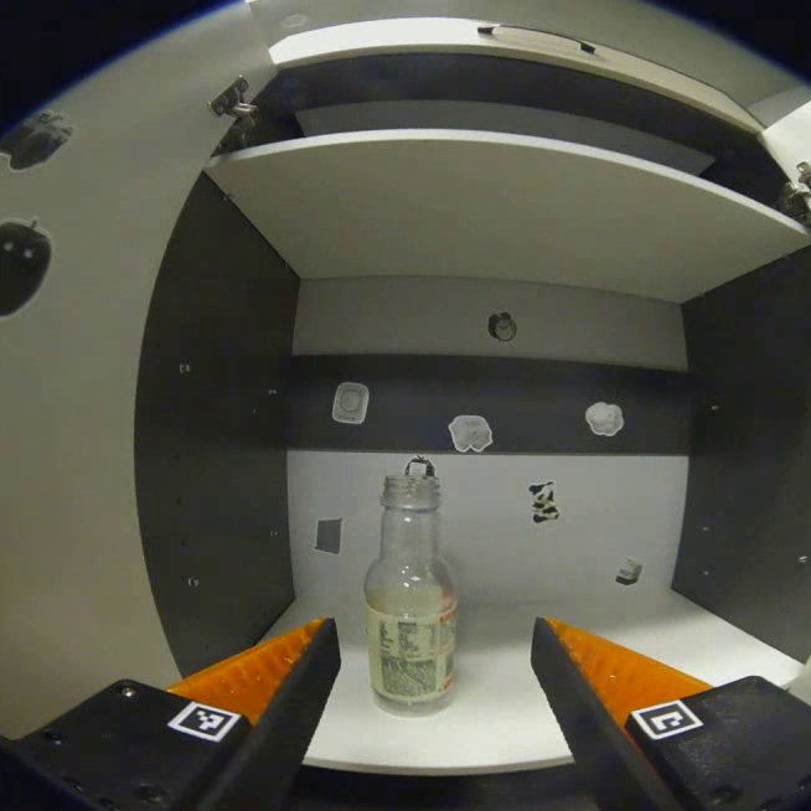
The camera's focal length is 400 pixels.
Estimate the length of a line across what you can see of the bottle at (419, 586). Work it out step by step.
Real size ≈ 5.8 cm
Edges: (364, 590), (455, 585)
Size in the image = √((455 - 364)² + (590 - 585)²) = 91 px
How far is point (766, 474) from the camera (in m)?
0.283
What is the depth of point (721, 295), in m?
0.334
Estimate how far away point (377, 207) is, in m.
0.265
